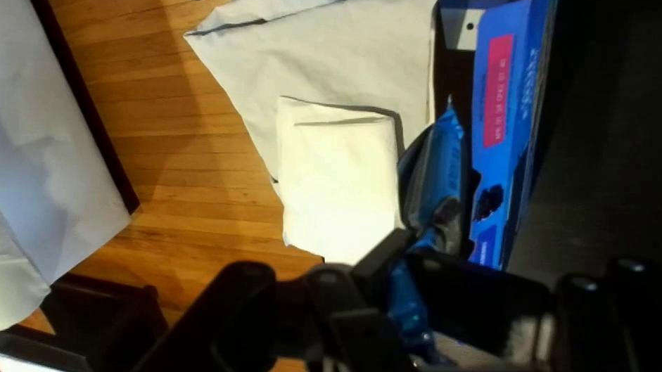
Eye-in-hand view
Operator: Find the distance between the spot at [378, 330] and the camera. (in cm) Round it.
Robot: 10
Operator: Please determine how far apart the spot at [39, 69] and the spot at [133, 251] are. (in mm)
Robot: 840
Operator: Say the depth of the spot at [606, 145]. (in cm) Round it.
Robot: 39
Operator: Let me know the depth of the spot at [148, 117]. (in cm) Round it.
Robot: 166
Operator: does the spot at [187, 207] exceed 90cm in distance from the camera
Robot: yes
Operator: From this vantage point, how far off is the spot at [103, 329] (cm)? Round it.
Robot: 210
